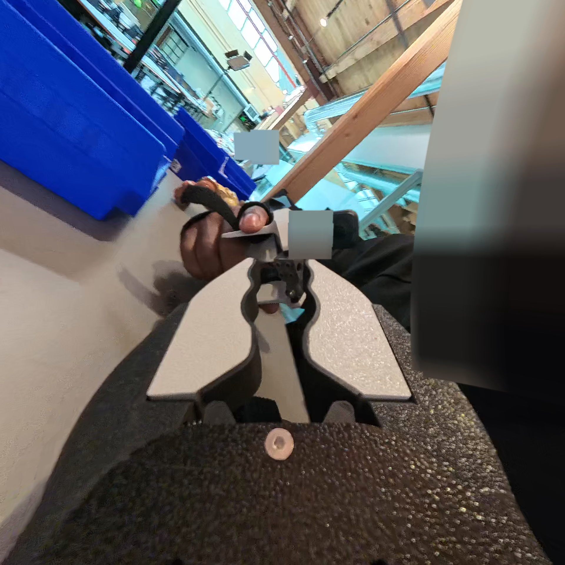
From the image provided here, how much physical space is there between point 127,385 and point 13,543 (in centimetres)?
8.8

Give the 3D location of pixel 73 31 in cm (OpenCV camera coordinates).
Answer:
(-25.1, -30.0, 28.4)

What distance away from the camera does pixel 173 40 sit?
15.815 feet

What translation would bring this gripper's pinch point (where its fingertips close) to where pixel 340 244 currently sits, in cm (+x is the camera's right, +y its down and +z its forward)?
(7.0, -3.4, 13.8)

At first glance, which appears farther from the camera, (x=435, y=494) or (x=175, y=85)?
(x=175, y=85)

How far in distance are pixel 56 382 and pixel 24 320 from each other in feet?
0.133

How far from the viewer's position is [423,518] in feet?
0.131

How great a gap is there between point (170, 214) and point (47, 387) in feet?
1.003

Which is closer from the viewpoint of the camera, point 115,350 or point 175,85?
point 115,350

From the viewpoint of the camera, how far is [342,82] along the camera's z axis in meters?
4.691

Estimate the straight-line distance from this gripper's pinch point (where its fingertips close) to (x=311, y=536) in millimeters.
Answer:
117

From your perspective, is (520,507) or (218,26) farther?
(218,26)

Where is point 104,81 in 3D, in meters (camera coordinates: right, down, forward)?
(-0.234, -0.264, 0.311)

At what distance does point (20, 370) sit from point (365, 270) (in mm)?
386

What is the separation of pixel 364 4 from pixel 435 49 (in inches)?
119.90

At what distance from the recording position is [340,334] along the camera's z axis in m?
0.080

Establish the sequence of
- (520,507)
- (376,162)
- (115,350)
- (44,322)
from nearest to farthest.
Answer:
(44,322) → (115,350) → (520,507) → (376,162)

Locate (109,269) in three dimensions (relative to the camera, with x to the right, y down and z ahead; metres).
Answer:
(-0.148, -0.011, 0.202)

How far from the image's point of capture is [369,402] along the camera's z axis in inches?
2.40

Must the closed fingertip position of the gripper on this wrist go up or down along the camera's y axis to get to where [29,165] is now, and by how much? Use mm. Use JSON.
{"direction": "up", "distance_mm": 85}

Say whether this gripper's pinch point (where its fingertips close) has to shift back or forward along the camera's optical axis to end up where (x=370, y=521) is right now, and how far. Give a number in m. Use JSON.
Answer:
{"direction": "back", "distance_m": 0.103}

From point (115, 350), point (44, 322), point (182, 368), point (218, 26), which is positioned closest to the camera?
point (182, 368)

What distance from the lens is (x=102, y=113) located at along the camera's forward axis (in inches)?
7.13

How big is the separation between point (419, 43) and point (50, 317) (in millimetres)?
2210

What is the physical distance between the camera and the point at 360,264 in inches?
15.80

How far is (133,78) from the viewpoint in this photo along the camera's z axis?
31.7 centimetres

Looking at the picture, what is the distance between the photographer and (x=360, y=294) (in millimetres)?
99
